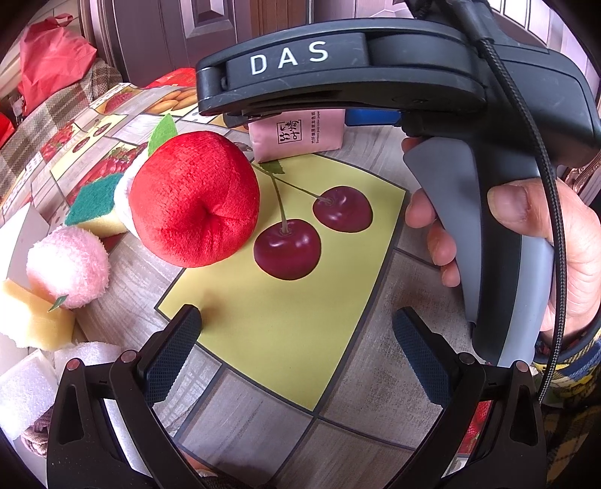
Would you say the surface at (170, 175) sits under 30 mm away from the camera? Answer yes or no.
No
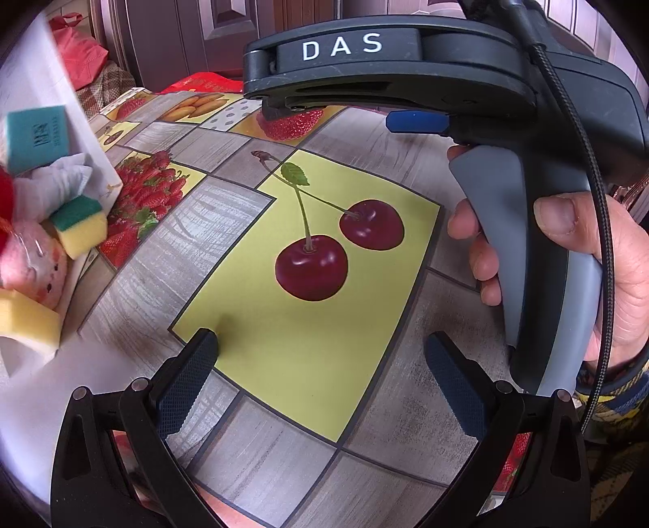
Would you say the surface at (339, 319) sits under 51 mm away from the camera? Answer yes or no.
No
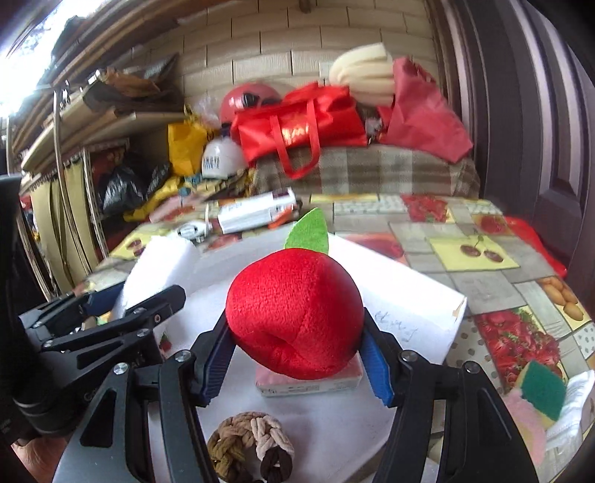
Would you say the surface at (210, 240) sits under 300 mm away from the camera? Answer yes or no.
No
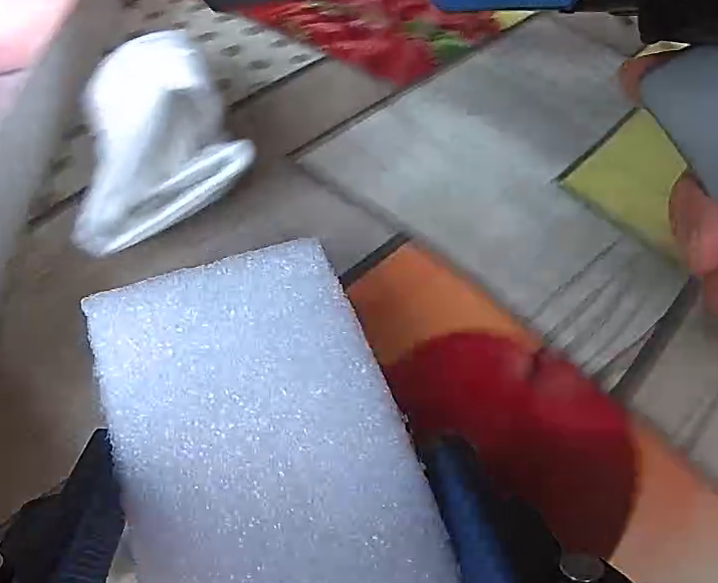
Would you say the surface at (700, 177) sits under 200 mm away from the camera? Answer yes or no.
Yes
